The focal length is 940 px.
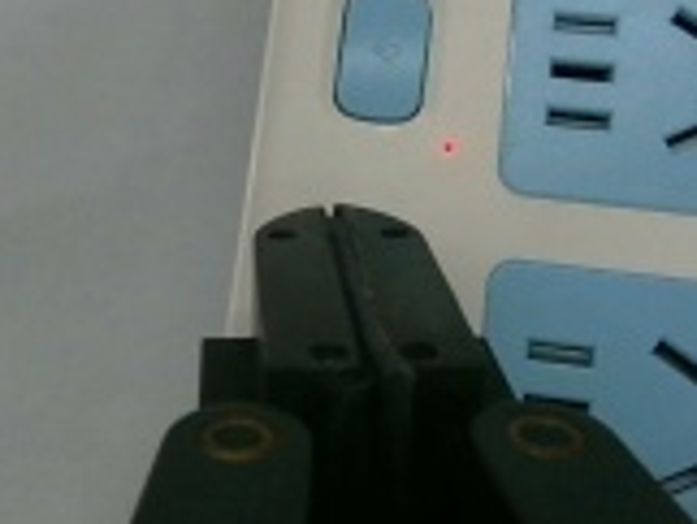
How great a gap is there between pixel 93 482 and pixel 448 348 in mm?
84

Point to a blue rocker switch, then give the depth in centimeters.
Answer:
[383,54], 12.3 centimeters

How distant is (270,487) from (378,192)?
0.060m

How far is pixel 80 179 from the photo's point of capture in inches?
5.97

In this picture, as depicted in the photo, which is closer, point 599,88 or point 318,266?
point 318,266

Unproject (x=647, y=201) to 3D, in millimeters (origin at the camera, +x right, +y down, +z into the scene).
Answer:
(36, -8, 119)

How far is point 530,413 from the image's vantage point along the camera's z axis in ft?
0.255

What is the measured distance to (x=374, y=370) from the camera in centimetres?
8.0

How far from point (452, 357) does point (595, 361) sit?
0.140 feet

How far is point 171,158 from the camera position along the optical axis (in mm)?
152

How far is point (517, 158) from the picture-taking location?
0.121 m

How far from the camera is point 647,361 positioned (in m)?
0.116

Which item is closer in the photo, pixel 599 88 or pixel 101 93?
pixel 599 88

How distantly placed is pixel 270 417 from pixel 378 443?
1.0cm

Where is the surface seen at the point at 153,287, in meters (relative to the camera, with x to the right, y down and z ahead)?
(-0.031, 0.004, 0.149)

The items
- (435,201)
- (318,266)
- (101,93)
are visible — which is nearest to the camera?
(318,266)

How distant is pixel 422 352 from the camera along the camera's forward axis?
81 mm

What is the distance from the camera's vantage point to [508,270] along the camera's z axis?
11.8 cm
